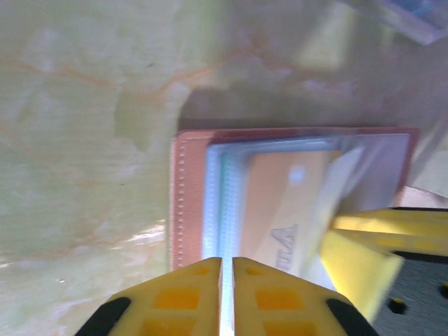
> fingertips—the card holder near (188, 199) distance in metres?
0.029
